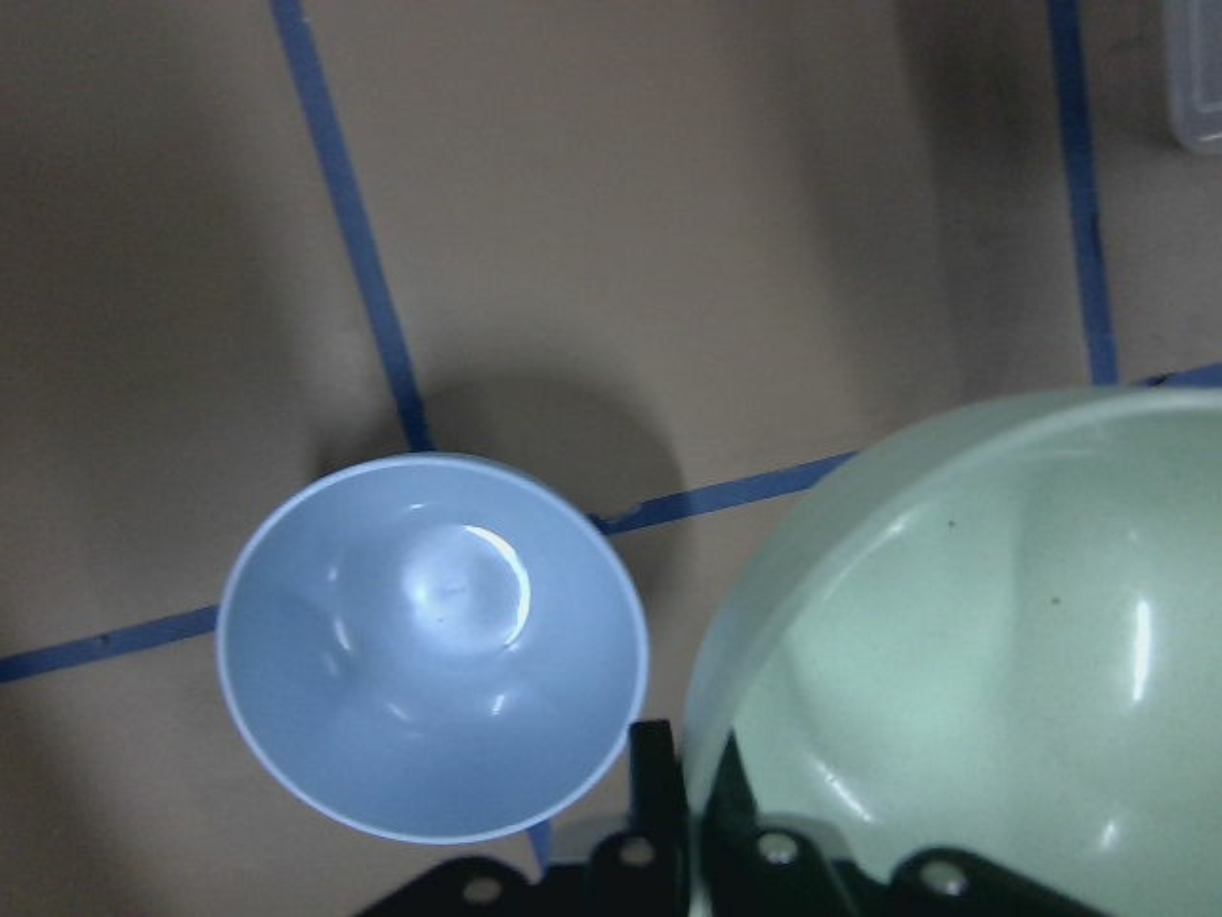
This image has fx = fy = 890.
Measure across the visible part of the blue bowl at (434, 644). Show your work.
True span ≈ 13.3 cm
Opposite edges: (218, 647), (646, 647)
Span in the image = 646 − 218 = 428 px
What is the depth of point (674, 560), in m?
0.335
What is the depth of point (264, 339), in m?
0.306
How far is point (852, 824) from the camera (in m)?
0.196
